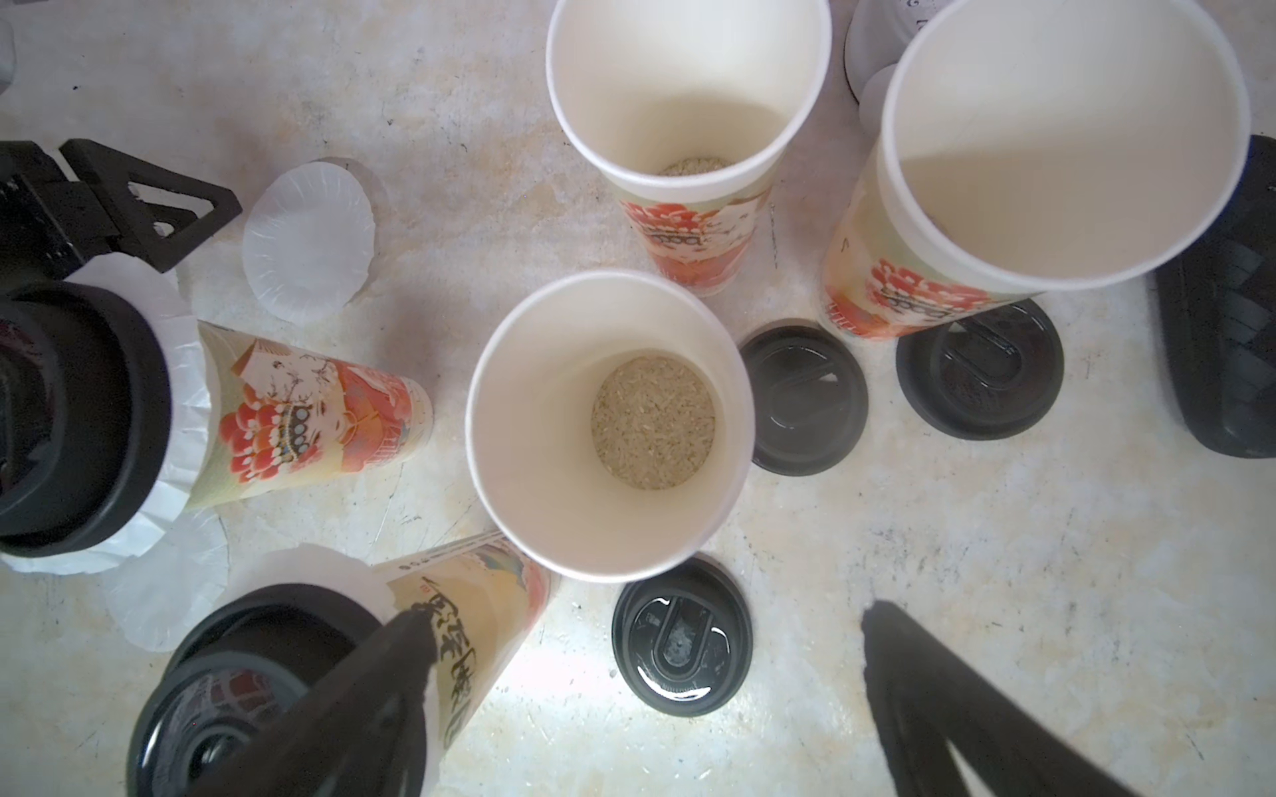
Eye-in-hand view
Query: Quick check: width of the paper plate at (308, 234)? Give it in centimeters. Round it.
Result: I'd estimate 12 cm.
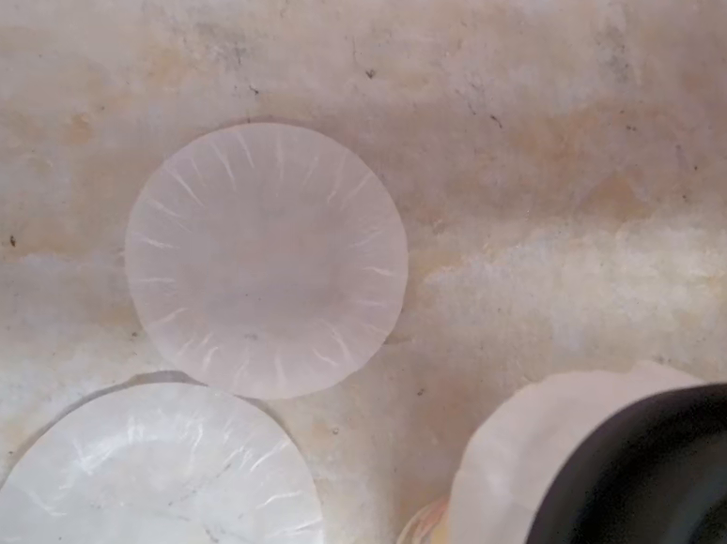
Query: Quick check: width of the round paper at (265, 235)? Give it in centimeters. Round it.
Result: I'd estimate 12 cm.
